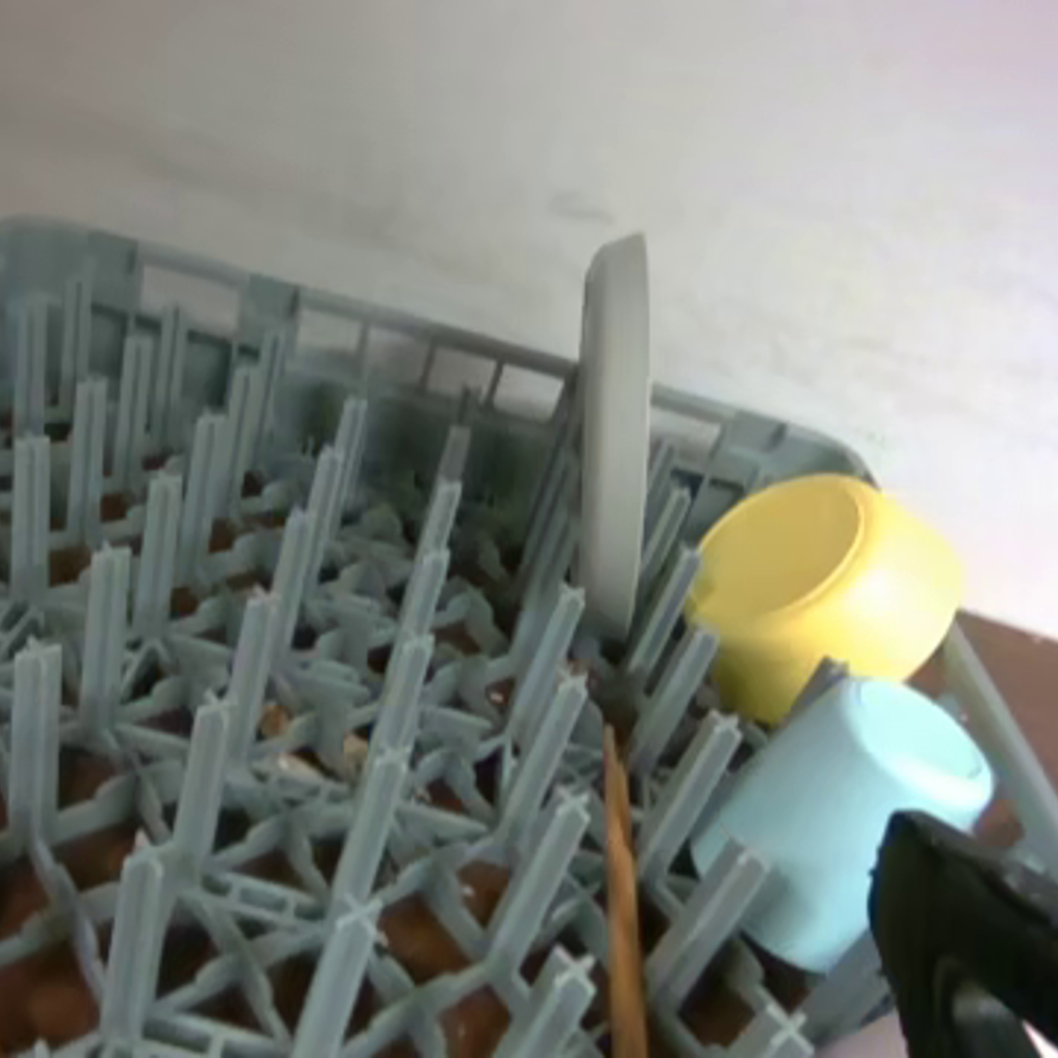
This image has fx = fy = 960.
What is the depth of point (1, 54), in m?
0.59
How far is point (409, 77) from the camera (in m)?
0.55
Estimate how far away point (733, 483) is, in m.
0.55
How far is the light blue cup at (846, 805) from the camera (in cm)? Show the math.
Physical size: about 8.5 cm
Opposite edges: (765, 887), (941, 711)
Size in pixels = sqrt((941 - 765)^2 + (887 - 711)^2) = 249 px
Distance = focal length * physical size / size in pixels = 960 * 8.5 / 249 = 32.8 cm
